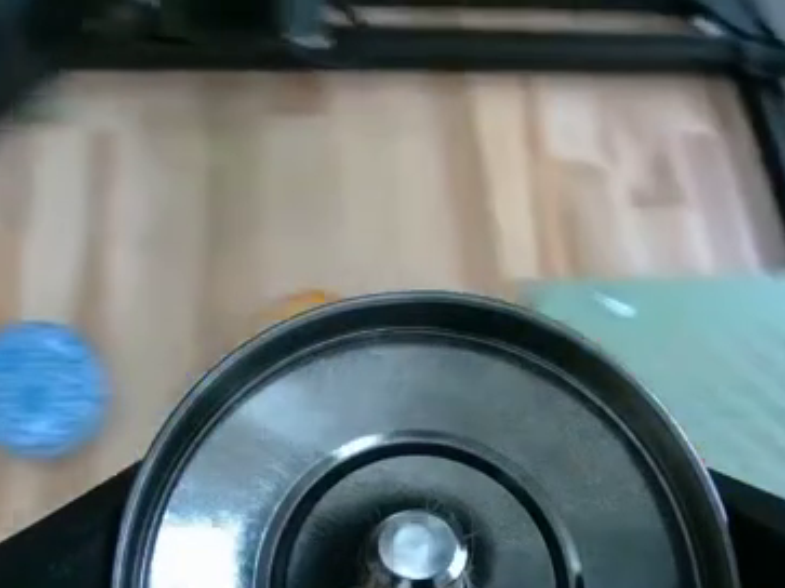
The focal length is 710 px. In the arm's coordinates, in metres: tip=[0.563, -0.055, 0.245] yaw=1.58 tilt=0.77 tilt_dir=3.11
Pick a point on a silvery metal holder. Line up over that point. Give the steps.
Silvery metal holder: at (420, 558)
Spot straight below the gripper: (424, 497)
Offset right in the image ≈ -0.004 m
Offset up in the image ≈ -0.013 m
Image right, in the arm's axes = (cos(yaw), sin(yaw)) = (cos(1.58), sin(1.58)) = (-0.009, 1.000)
Image up, in the arm's axes = (-sin(yaw), cos(yaw)) = (-1.000, -0.009)
Move = offset right × image right + offset up × image up = -0.004 × (-0.009, 1.000) + (-0.013) × (-1.000, -0.009) = (0.013, -0.004) m
Target = tip + move = (0.563, -0.055) + (0.013, -0.004) = (0.576, -0.059) m
Distance to move = √(0.013² + (-0.004)²) = 0.014 m
Lined up before the move (within 0.02 m)? 0.014 < 0.02, so yes
